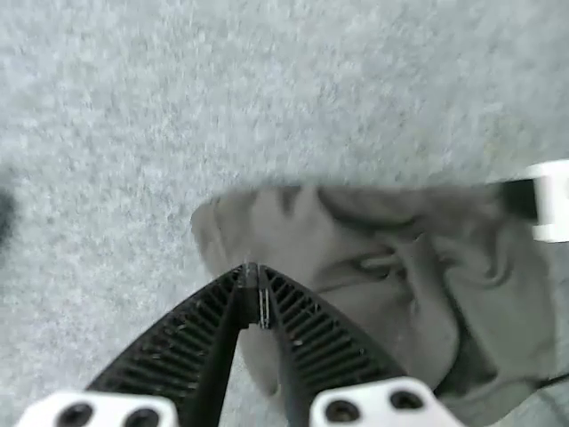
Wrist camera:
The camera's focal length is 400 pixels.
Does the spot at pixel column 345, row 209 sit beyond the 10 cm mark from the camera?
yes
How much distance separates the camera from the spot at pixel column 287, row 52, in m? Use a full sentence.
In this image, the depth of the spot at pixel column 287, row 52 is roughly 0.308 m.
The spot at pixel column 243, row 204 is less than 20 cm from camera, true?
no
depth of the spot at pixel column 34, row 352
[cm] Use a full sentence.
From where the picture was taken, the spot at pixel column 34, row 352 is about 27.9 cm away.
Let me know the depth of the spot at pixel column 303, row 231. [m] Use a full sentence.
The range from the camera to the spot at pixel column 303, row 231 is 0.283 m.
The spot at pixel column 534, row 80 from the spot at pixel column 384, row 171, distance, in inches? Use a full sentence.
The 3D distance between the spot at pixel column 534, row 80 and the spot at pixel column 384, row 171 comes to 5.7 in.
